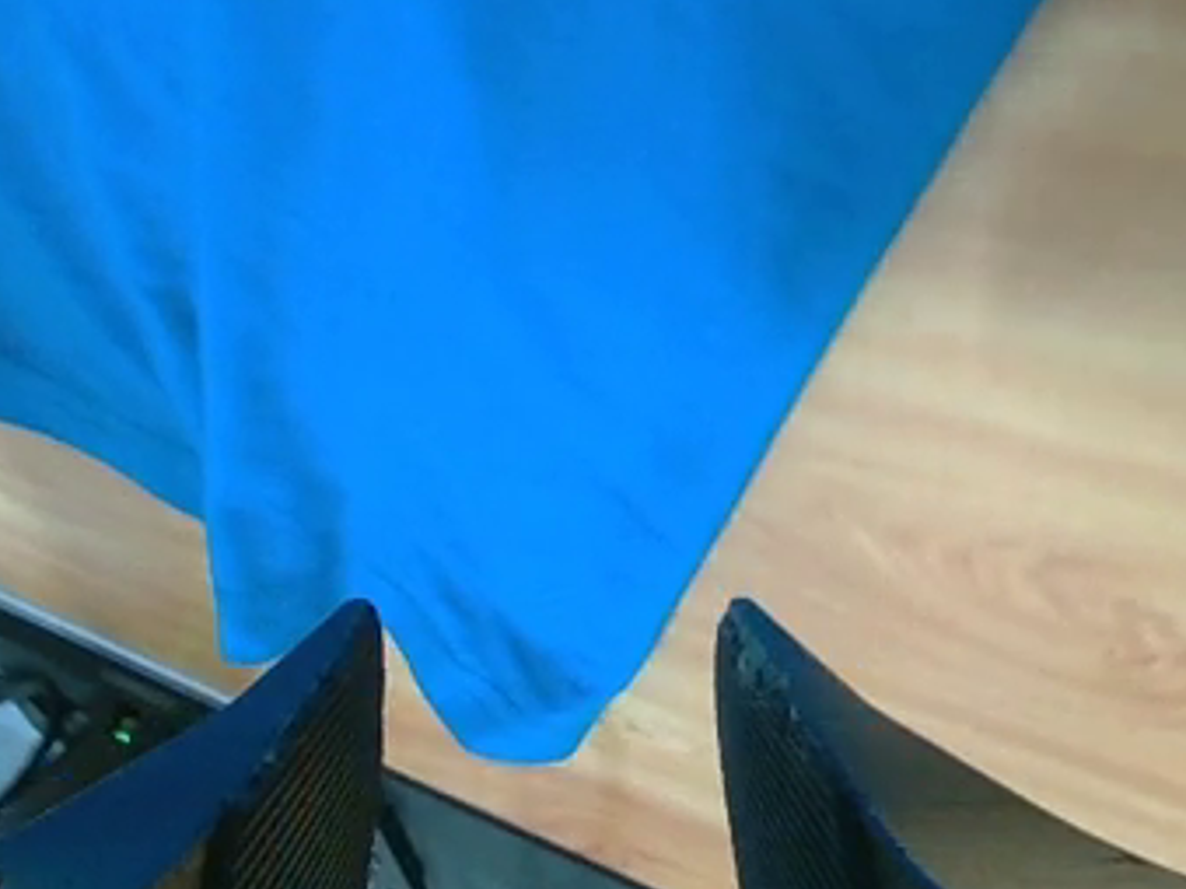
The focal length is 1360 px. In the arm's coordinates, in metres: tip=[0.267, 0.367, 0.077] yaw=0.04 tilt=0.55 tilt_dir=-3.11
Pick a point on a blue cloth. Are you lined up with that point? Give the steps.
Blue cloth: pixel (379, 57)
Going straight down, the gripper lands at: (775, 313)
Offset right in the image: about -0.060 m
Offset up in the image: about 0.020 m
Image right, in the arm's axes = (cos(yaw), sin(yaw)) = (cos(0.04), sin(0.04)) = (0.999, 0.040)
Image up, in the arm's axes = (-sin(yaw), cos(yaw)) = (-0.040, 0.999)
Move = offset right * image right + offset up * image up = -0.060 * (0.999, 0.040) + 0.020 * (-0.040, 0.999) = (-0.061, 0.018) m
Target = tip + move = (0.267, 0.367) + (-0.061, 0.018) = (0.206, 0.385) m
Distance to move = sqrt((-0.061)^2 + 0.018^2) = 0.064 m
Lined up (within 0.02 m)? 0.064 >= 0.02, so no
